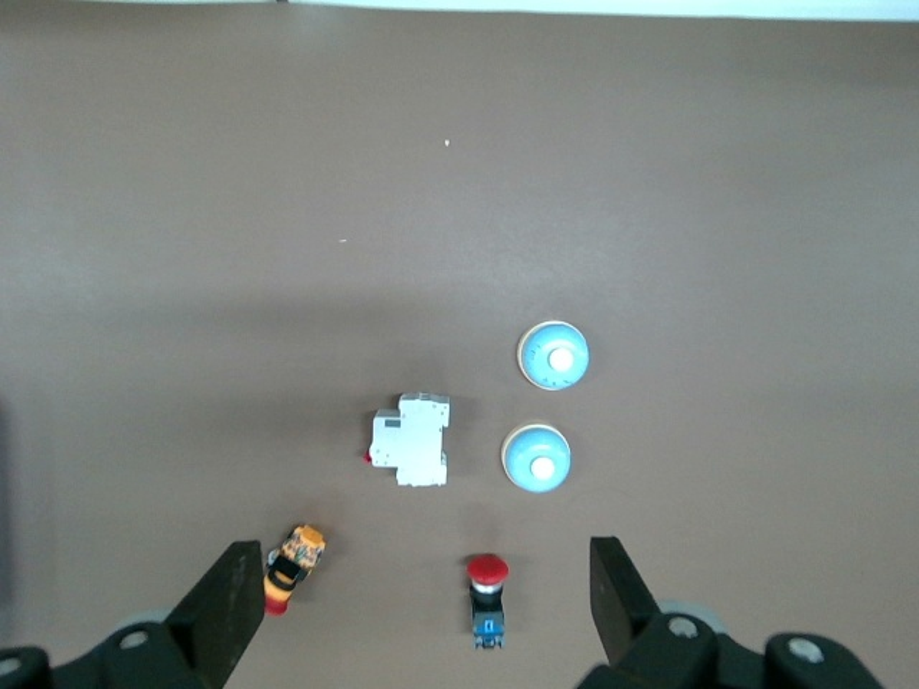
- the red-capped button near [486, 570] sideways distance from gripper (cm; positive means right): 3.6
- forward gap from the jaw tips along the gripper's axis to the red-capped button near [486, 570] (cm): 33.2
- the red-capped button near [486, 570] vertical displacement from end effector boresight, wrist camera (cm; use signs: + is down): 18.8
